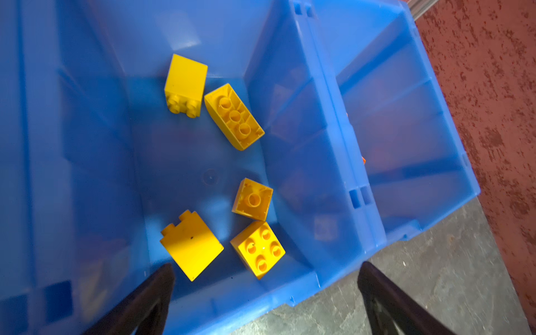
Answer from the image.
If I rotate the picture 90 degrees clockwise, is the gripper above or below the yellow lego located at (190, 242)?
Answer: Below
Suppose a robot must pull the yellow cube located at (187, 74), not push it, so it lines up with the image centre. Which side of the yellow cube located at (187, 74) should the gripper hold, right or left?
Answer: Right
